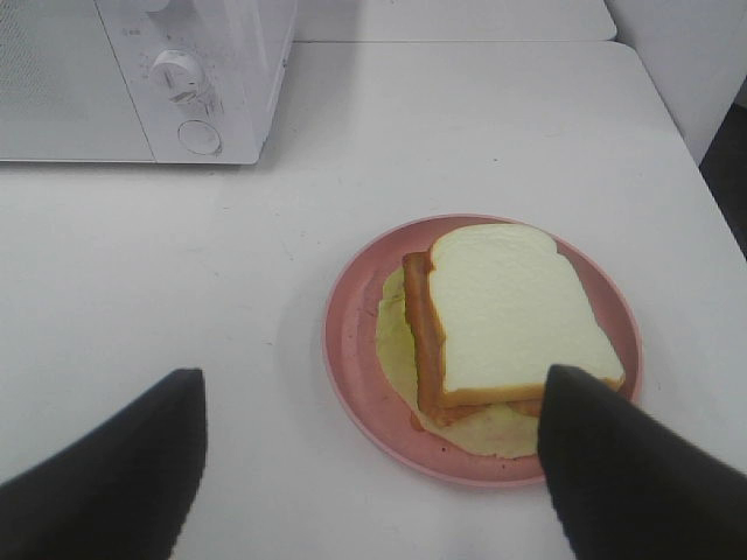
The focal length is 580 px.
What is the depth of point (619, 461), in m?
0.089
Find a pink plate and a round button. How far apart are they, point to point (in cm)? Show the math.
Pink plate: pixel (371, 403), depth ≈ 37.5 cm
Round button: pixel (199, 137), depth ≈ 50.0 cm
Difference in the image plane ≈ 24.6 cm
Depth difference = 50.0 − 37.5 = 12.5 cm
Straight-line distance = √(difference in the image plane² + depth difference²) = √(24.6² + 12.5²) = 27.6 cm
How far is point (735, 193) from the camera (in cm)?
150.9
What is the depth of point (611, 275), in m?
0.448
